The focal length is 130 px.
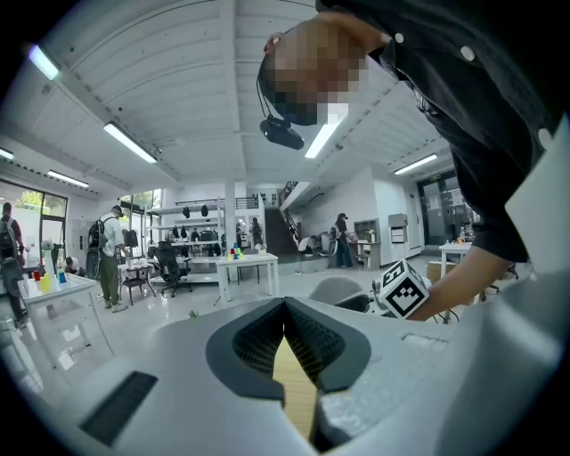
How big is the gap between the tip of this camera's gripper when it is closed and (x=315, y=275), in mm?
3378

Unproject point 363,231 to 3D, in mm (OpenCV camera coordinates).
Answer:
(2316, 44, 3479)

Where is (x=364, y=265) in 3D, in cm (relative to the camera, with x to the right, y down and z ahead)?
(227.3, 100.3, 330.5)

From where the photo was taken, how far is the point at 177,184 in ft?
10.07

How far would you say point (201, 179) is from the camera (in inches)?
122.77

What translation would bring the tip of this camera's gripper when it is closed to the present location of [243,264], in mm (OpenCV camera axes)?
(-501, 399, 1540)

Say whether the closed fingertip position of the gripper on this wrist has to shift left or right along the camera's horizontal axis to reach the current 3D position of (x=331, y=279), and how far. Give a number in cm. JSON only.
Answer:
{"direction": "right", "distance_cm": 27.7}

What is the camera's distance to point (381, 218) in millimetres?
3032

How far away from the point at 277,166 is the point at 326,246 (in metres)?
2.99

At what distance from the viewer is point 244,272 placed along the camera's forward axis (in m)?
3.28

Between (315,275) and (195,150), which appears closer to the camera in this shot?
(195,150)

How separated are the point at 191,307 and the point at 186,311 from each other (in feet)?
0.38

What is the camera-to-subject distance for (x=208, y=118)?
1551 mm

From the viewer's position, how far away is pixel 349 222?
4074 mm

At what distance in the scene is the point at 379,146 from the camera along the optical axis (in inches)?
92.11

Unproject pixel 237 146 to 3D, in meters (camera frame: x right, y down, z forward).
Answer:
(-0.798, -1.482, 2.106)

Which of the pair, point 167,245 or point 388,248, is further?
point 388,248

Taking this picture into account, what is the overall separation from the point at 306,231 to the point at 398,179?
4154 millimetres

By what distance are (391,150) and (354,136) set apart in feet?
4.54

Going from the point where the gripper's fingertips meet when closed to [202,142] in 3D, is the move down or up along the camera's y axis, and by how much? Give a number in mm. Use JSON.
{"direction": "up", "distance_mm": 1690}

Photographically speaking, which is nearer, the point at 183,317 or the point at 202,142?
the point at 183,317

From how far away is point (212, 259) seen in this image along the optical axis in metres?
2.75

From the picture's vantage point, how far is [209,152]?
2.39 meters

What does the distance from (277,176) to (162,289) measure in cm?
385.4

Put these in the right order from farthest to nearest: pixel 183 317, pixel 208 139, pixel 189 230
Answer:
pixel 189 230 > pixel 208 139 > pixel 183 317

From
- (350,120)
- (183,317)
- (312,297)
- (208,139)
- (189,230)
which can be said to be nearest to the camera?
(312,297)

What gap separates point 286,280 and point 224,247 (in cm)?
171.4
